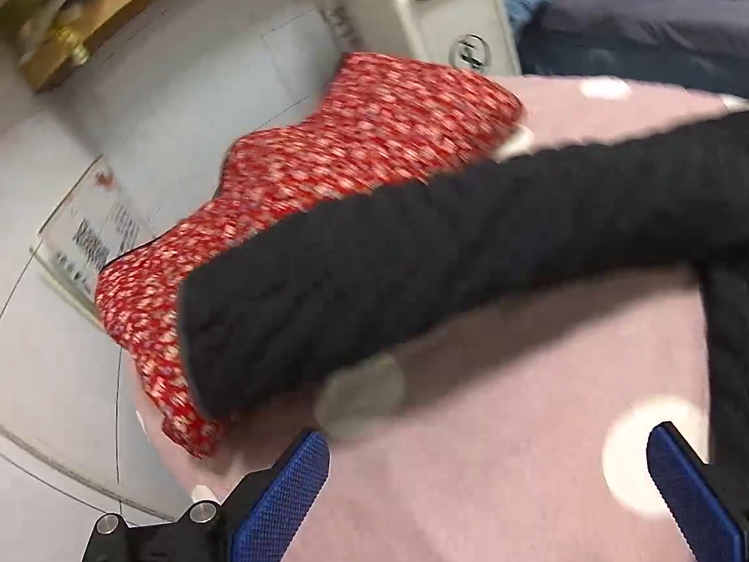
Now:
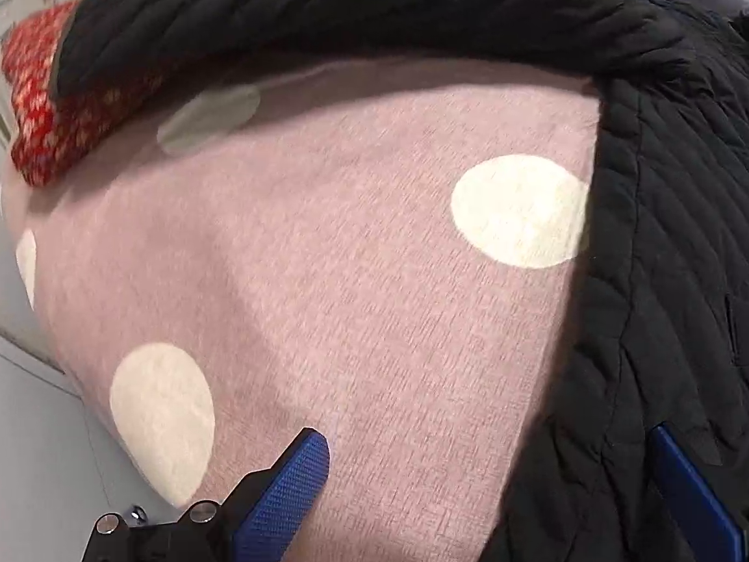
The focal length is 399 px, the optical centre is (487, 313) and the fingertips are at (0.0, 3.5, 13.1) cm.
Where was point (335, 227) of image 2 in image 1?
[520, 514]
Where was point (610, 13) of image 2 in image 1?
[694, 211]
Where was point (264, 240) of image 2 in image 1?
[468, 533]
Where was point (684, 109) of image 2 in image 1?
out of view
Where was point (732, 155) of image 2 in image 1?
out of view
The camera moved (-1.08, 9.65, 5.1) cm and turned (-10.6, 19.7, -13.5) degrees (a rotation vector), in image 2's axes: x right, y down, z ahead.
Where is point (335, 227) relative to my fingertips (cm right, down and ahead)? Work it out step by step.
Same point in image 1: (520, 514)
Lens distortion: too large to triangulate
Estimated depth ≈ 14.8 cm
Right of the camera ≈ -6.1 cm
Down from the camera ≈ -3.4 cm
Offset = (right, down, depth) - fingertips = (-6.1, -3.4, 14.8) - (0.0, 3.5, 13.1) = (-6.1, -6.9, 1.7) cm
Would the fingertips close on that exact spot? no
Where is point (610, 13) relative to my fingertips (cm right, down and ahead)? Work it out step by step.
Same point in image 1: (694, 211)
Lens distortion: too large to triangulate
Estimated depth ≈ 19.3 cm
Right of the camera ≈ 7.9 cm
Down from the camera ≈ -19.2 cm
Offset = (right, down, depth) - fingertips = (7.9, -19.2, 19.3) - (0.0, 3.5, 13.1) = (7.9, -22.7, 6.2) cm
Would the fingertips close on that exact spot? no
